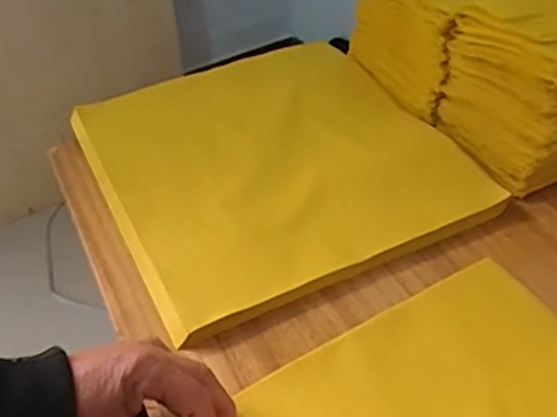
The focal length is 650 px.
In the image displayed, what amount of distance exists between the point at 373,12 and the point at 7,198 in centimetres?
80.0

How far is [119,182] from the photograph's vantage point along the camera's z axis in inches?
23.32

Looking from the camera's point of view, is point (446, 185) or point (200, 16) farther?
point (200, 16)

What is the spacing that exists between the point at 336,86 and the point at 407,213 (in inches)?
7.62

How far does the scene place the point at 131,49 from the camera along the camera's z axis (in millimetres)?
1100

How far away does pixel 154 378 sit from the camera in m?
0.37

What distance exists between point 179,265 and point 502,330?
0.809ft

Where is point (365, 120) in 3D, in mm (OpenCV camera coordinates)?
(86, -87, 644)

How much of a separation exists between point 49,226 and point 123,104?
556mm

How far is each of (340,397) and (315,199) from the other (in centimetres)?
18.5

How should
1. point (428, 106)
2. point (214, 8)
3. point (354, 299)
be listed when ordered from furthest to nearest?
point (214, 8)
point (428, 106)
point (354, 299)

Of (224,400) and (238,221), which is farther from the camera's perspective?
(238,221)

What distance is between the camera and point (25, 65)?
1035 millimetres

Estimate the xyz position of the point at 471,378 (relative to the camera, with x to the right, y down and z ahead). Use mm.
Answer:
(132, 116, 448)

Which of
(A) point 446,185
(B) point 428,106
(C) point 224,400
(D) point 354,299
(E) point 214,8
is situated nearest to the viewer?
(C) point 224,400

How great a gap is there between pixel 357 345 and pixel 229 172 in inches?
7.85

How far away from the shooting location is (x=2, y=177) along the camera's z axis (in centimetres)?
113.3

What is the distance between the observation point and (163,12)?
1140 mm

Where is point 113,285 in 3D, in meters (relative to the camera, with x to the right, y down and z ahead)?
(-0.133, 0.062, 0.520)

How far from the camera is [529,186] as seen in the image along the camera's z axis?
0.57 metres

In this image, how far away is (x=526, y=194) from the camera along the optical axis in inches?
22.73

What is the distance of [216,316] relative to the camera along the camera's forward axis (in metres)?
0.48

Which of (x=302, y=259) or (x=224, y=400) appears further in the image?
(x=302, y=259)
